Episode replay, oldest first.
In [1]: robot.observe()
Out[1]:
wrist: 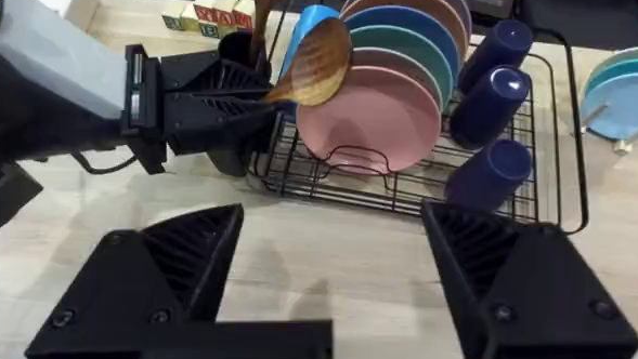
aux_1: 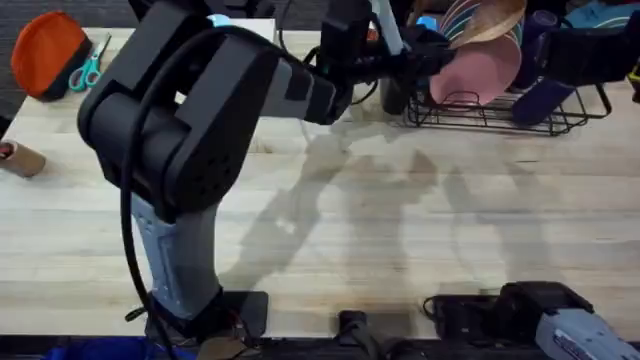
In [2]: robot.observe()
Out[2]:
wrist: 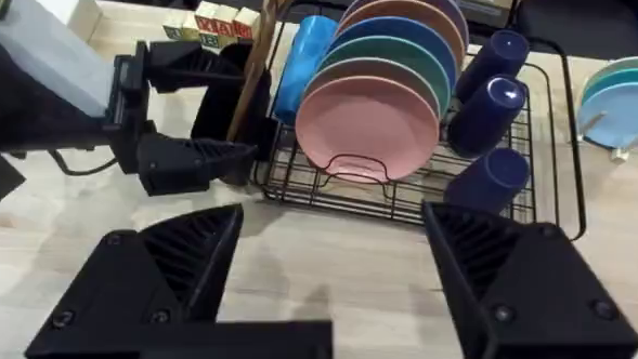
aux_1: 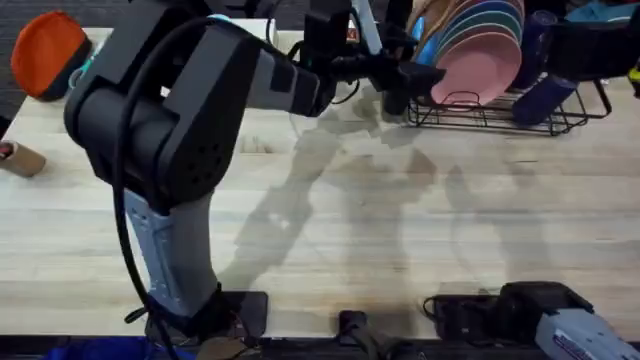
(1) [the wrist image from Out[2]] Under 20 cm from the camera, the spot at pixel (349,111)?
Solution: No
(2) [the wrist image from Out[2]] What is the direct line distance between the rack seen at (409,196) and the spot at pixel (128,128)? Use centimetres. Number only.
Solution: 36.5
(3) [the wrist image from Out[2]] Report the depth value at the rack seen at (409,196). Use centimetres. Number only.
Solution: 55.2
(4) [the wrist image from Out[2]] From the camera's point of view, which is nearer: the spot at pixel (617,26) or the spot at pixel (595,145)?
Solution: spot at pixel (595,145)
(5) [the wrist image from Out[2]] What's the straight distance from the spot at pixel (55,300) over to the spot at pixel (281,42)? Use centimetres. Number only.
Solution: 48.3
